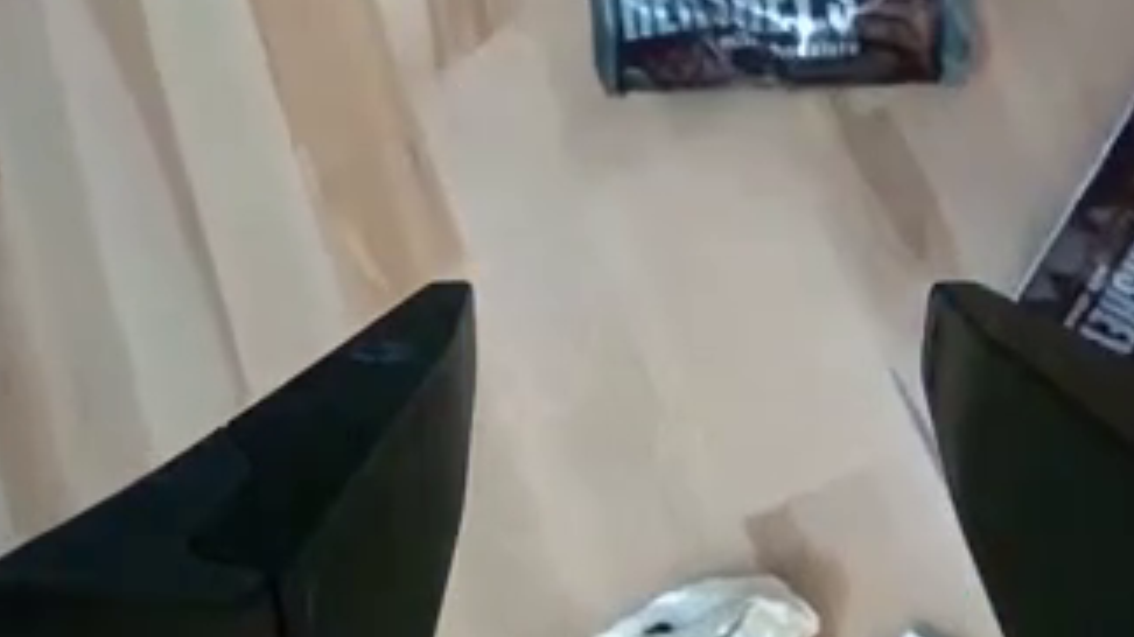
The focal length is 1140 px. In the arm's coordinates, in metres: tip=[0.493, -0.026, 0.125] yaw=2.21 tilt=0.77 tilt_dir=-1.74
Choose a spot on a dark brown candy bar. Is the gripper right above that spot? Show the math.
Dark brown candy bar: pixel (848, 19)
Going straight down, the gripper lands at: (1054, 343)
Offset right in the image ≈ -0.033 m
Offset up in the image ≈ 0.063 m
Image right, in the arm's axes = (cos(yaw), sin(yaw)) = (cos(2.21), sin(2.21)) = (-0.597, 0.803)
Image up, in the arm's axes = (-sin(yaw), cos(yaw)) = (-0.803, -0.597)
Move = offset right × image right + offset up × image up = -0.033 × (-0.597, 0.803) + 0.063 × (-0.803, -0.597) = (-0.031, -0.064) m
New position = tip + move = (0.493, -0.026) + (-0.031, -0.064) = (0.462, -0.090) m
Length of the move = √((-0.031)² + (-0.064)²) = 0.071 m
Lined up (within 0.02 m)? 0.071 ≥ 0.02, so no
